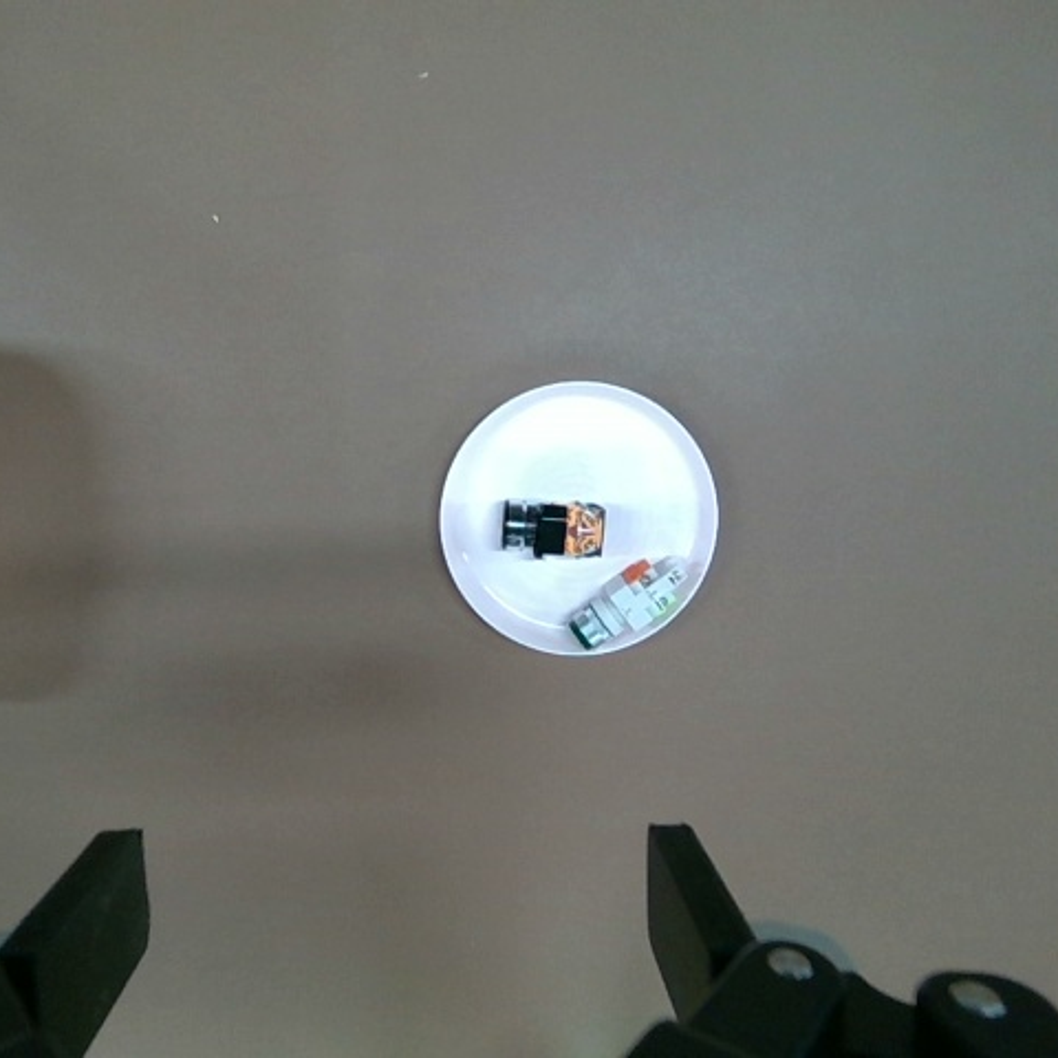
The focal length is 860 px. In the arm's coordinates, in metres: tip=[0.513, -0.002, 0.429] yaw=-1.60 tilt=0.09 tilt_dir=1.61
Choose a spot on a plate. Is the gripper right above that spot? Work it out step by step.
Plate: at (591, 441)
Spot straight below the gripper: (488, 542)
Error right in the picture: about 0.070 m
Error up in the picture: about 0.069 m
Picture right, in the arm's axes = (cos(yaw), sin(yaw)) = (cos(-1.60), sin(-1.60)) = (-0.029, -1.000)
Picture up, in the arm's axes = (-sin(yaw), cos(yaw)) = (1.000, -0.029)
Move = error right * picture right + error up * picture up = 0.070 * (-0.029, -1.000) + 0.069 * (1.000, -0.029) = (0.067, -0.072) m
New position = tip + move = (0.513, -0.002) + (0.067, -0.072) = (0.580, -0.074) m
Distance to move = sqrt(0.067^2 + (-0.072)^2) = 0.098 m
Lined up (within 0.02 m)? 0.098 >= 0.02, so no
